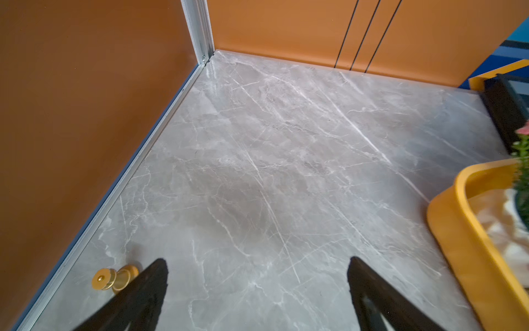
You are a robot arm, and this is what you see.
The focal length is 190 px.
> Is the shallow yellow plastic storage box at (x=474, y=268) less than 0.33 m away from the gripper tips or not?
yes
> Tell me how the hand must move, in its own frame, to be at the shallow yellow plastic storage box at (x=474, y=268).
0.218 m right / 0.085 m down / 0.059 m forward
